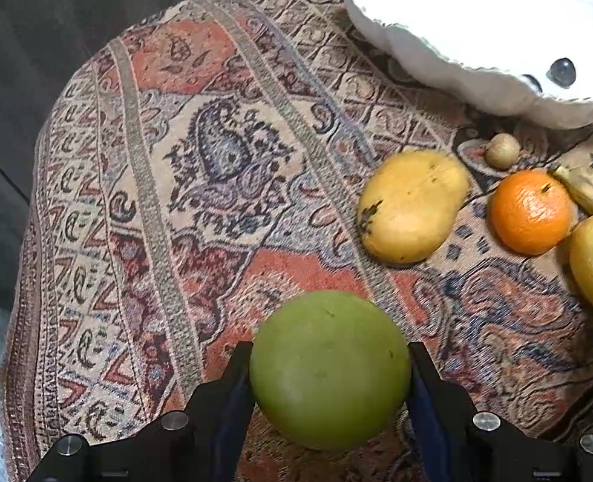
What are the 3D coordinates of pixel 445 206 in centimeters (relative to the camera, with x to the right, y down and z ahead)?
(7.1, -1.7, 16.8)

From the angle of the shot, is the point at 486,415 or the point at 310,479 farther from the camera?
the point at 310,479

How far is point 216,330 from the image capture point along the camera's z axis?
172mm

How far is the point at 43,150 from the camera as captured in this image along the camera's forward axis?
0.248 metres

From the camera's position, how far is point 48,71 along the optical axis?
367 millimetres

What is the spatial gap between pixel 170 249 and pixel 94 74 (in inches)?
8.83

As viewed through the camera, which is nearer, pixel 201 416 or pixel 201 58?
pixel 201 416

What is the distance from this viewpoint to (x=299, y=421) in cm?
8.5

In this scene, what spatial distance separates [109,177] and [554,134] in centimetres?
32.5

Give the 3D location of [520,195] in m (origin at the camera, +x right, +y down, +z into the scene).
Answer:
(0.115, -0.025, 0.166)

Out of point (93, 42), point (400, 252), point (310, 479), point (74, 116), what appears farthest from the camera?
point (93, 42)

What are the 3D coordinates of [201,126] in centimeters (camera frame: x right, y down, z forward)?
(-6.5, -7.7, 23.9)

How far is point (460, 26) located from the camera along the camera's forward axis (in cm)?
29.1

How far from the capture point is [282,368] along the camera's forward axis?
3.48 inches

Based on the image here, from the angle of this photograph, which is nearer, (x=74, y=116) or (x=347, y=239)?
(x=347, y=239)

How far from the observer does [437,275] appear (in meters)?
0.181

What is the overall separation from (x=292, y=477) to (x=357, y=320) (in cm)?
9.0

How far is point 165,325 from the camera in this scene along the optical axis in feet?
0.576

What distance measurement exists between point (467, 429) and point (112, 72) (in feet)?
1.171

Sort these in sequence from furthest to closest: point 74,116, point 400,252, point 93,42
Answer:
point 93,42
point 74,116
point 400,252

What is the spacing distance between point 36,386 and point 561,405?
0.274 m

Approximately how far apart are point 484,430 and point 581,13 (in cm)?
41.7

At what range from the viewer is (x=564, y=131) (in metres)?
0.231
